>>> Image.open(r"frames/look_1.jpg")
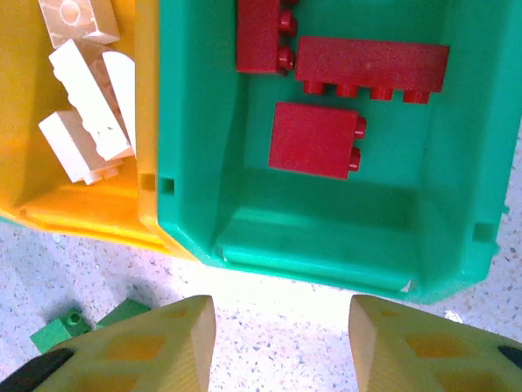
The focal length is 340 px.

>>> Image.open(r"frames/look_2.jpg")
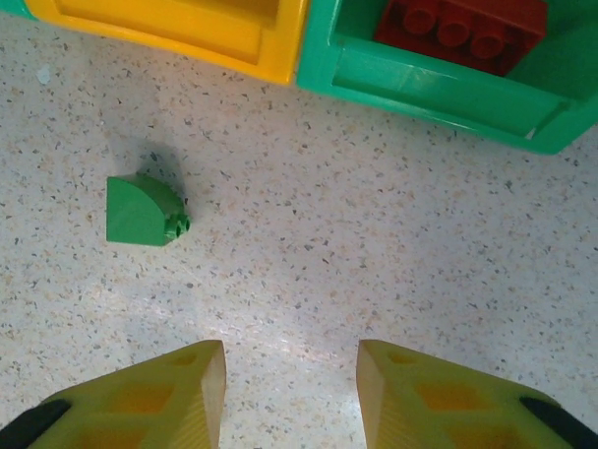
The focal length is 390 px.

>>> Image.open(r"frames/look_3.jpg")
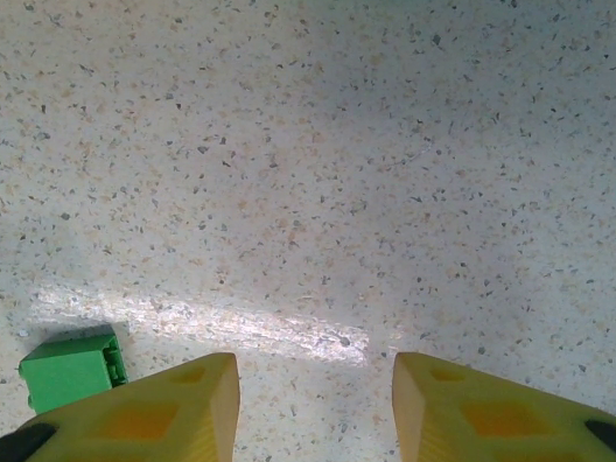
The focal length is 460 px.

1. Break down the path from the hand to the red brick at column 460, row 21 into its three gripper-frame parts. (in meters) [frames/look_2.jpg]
right by 0.072 metres / up by 0.075 metres / forward by 0.112 metres
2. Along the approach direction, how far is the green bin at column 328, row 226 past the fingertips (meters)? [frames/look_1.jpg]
0.097 metres
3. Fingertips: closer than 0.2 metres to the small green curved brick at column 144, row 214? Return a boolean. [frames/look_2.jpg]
true
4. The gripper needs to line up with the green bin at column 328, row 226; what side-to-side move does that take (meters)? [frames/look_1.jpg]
right by 0.028 metres
